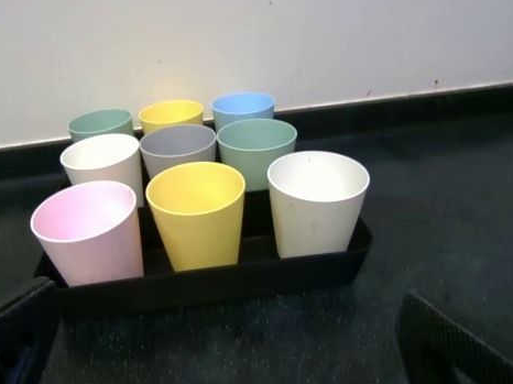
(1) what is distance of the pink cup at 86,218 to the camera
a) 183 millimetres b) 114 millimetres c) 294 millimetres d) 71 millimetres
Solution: c
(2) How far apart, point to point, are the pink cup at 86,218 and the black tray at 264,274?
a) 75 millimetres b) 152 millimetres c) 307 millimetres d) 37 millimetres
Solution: b
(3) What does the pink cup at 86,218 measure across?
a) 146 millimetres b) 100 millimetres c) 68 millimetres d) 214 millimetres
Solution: c
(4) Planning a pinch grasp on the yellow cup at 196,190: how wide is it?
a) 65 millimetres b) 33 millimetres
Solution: a
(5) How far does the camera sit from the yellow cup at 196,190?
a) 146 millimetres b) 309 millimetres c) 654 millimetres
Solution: b
